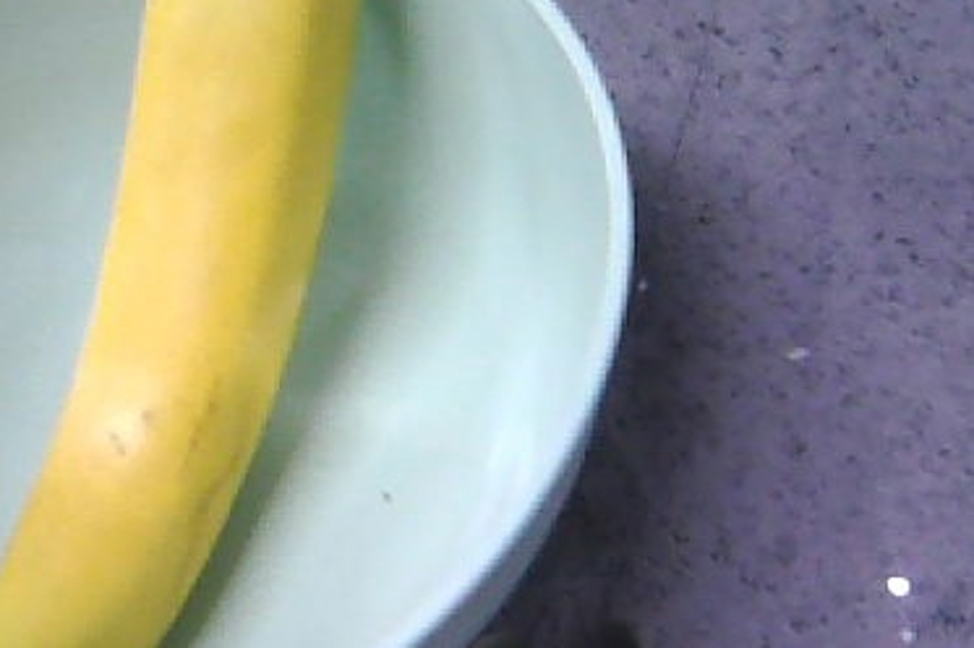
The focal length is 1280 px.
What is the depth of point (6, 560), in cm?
24.8
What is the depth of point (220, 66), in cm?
23.9
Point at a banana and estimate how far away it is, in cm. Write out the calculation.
Location: (249, 16)
Edges: (98, 288), (288, 345)
Size in the image = sqrt((288 - 98)^2 + (345 - 288)^2) = 198 px
Physical size: about 3.8 cm
Depth = focal length * physical size / size in the image = 1280 * 3.8 / 198 = 24.6 cm
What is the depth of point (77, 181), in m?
0.305
